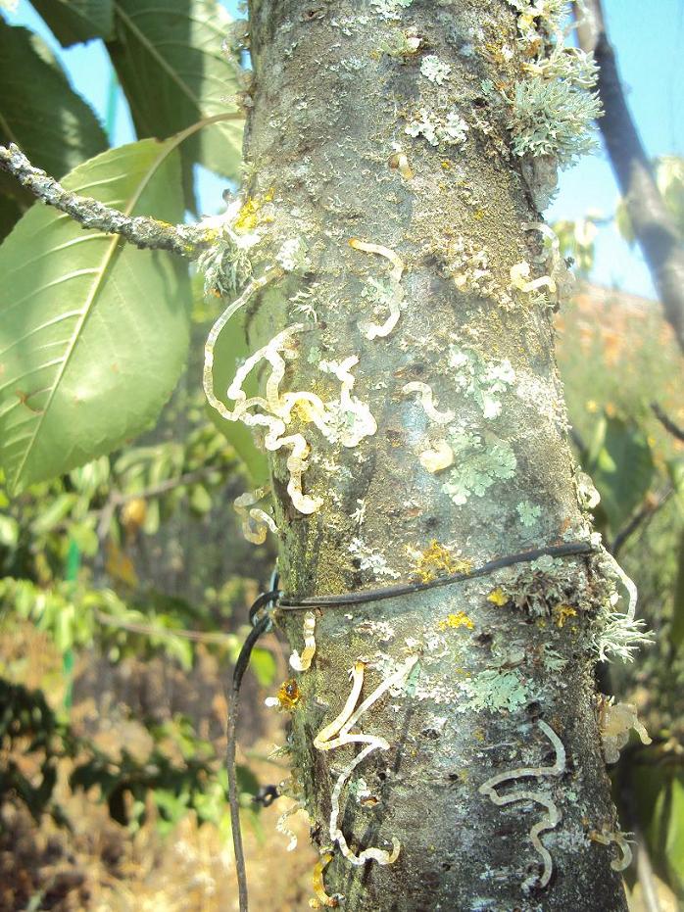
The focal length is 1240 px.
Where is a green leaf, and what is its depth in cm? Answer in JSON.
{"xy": [221, 380], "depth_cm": 35.1}
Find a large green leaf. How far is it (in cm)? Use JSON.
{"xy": [620, 468], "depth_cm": 54.1}
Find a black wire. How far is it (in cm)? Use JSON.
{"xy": [433, 583], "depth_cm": 28.4}
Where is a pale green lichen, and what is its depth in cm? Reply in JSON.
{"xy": [553, 120], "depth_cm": 30.5}
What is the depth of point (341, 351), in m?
0.29
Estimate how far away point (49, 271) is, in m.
0.36
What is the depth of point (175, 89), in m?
0.44
